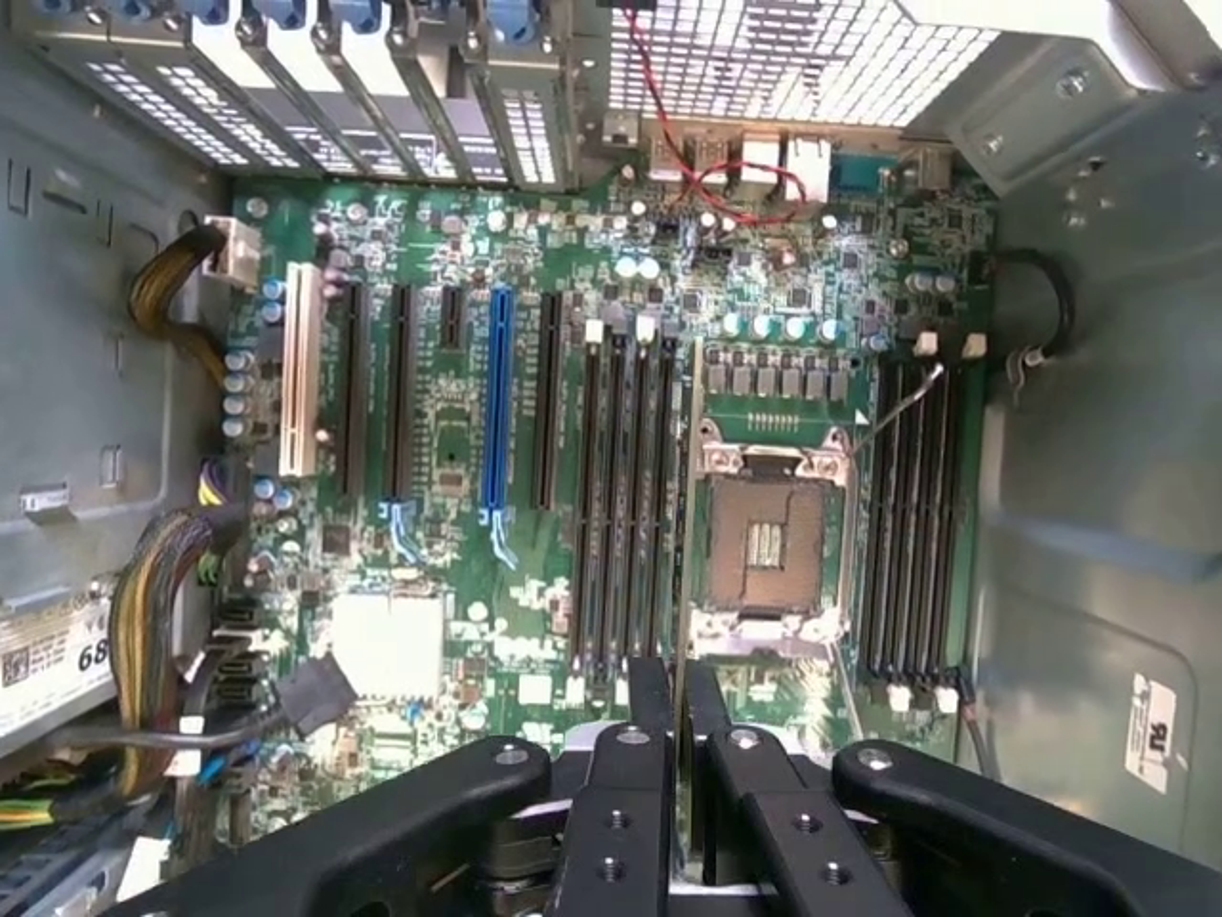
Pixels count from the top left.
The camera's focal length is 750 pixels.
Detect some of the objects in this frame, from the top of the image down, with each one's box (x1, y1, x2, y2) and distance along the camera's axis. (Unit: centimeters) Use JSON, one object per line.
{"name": "green motherboard", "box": [225, 155, 995, 835], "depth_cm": 30.6}
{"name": "black yellow cable bundle", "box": [128, 225, 225, 386], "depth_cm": 24.4}
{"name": "black yellow cable bundle", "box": [0, 504, 244, 831], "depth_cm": 23.8}
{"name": "black cable connector", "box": [273, 653, 357, 737], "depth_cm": 26.0}

